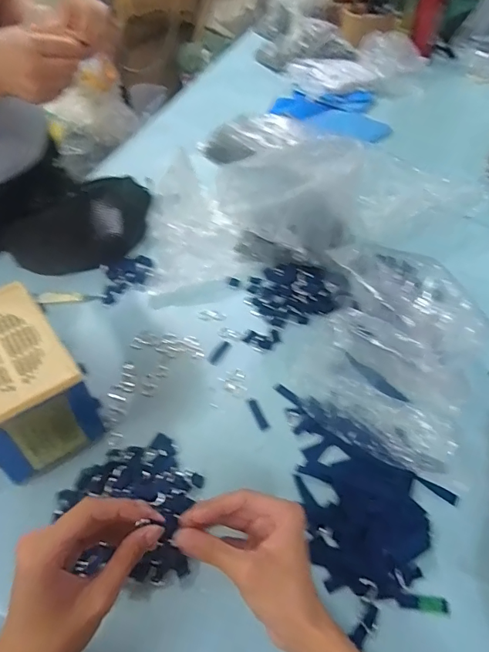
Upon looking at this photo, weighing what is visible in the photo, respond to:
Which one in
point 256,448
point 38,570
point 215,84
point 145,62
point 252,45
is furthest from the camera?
point 145,62

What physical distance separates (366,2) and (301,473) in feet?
4.958

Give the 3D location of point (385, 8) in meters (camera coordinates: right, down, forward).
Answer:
(0.432, -0.976, 1.386)

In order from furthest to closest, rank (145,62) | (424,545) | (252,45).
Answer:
1. (145,62)
2. (252,45)
3. (424,545)

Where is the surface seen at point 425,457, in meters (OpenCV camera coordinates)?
(0.183, 0.133, 0.457)

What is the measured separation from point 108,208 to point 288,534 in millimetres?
585

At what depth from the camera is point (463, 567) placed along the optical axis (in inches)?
17.56

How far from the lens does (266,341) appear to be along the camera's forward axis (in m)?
0.646

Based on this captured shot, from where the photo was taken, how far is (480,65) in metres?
1.334

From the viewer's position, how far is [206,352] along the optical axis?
633 millimetres

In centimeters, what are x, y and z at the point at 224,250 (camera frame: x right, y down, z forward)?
(-3.4, -12.7, 75.7)

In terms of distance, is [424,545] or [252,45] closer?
[424,545]

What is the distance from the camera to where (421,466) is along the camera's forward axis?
0.458 meters

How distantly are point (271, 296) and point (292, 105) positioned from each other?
0.680 meters

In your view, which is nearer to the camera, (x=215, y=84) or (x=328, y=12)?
(x=215, y=84)

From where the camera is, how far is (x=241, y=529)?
41.4 cm

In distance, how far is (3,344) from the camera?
488mm

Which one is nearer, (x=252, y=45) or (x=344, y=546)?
(x=344, y=546)

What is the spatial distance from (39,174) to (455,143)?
0.967m

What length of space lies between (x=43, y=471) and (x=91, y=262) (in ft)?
1.163

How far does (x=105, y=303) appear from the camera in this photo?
692 mm

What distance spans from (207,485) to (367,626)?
205 millimetres

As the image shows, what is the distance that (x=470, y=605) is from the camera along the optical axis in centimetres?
42.3
